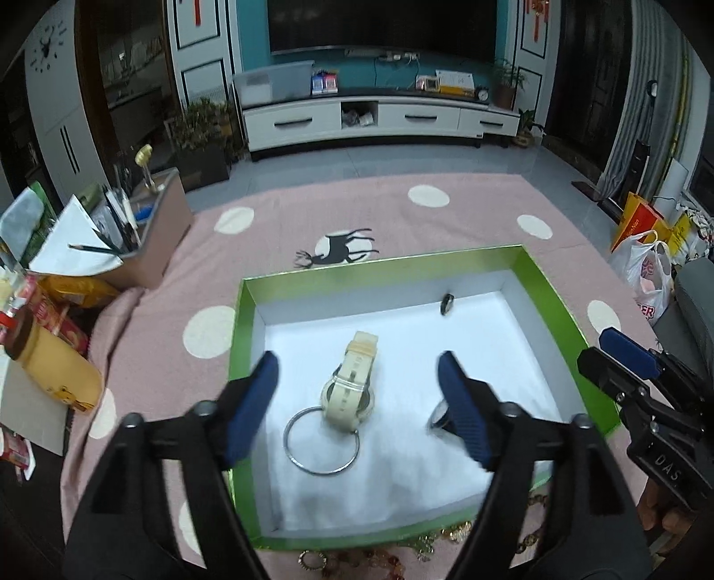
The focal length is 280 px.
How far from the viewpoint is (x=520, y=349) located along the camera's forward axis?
9.67 inches

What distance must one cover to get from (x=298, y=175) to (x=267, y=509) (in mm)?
1539

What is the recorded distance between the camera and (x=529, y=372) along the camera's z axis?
0.227m

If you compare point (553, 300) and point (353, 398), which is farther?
point (553, 300)

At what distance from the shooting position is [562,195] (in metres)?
1.398

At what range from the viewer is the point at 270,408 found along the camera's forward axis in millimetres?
213

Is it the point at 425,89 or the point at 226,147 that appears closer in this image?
the point at 226,147

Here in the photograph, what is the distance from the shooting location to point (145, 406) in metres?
0.201

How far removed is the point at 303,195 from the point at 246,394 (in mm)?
403

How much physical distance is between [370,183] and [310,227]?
15.0cm

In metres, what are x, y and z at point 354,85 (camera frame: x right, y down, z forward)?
(-0.014, -1.407, 1.595)

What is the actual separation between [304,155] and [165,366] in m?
1.676

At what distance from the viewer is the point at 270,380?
3.85 inches

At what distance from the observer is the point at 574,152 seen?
1.738 m

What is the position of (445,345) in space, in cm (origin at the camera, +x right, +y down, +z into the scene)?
(8.6, 6.1, 25.4)

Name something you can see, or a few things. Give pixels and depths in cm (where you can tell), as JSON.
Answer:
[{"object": "teal wall", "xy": [251, 31]}, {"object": "low white cabinet", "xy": [379, 118], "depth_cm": 153.6}]

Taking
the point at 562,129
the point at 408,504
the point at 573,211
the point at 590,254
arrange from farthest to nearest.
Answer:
the point at 562,129, the point at 573,211, the point at 590,254, the point at 408,504

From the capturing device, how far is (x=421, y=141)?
5.697ft
